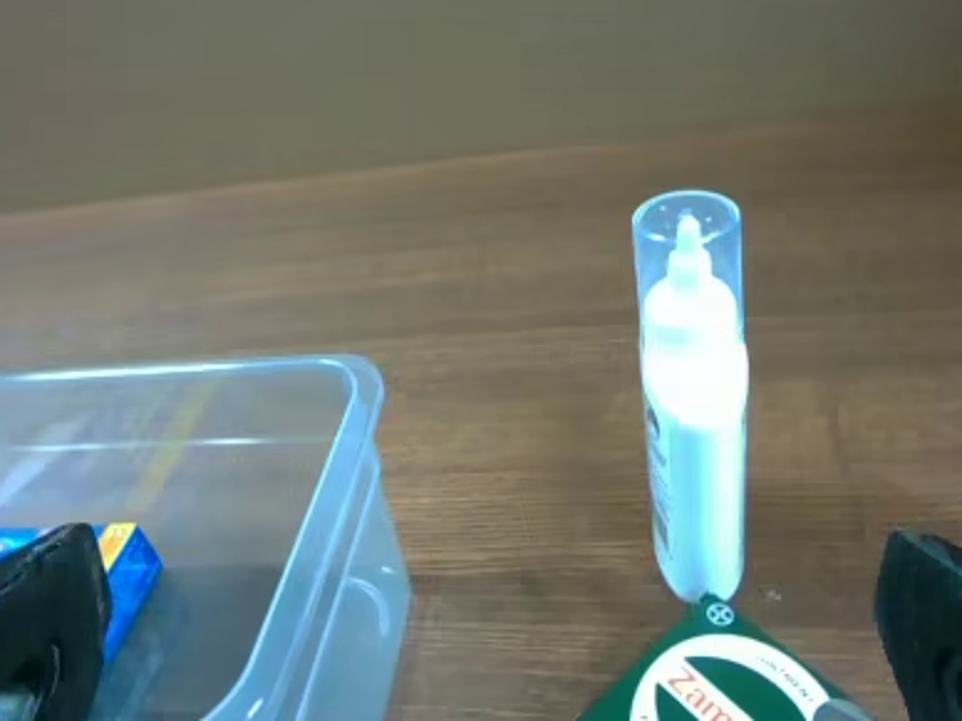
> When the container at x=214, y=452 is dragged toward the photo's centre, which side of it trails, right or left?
Left.
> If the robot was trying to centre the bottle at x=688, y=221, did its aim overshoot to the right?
No.
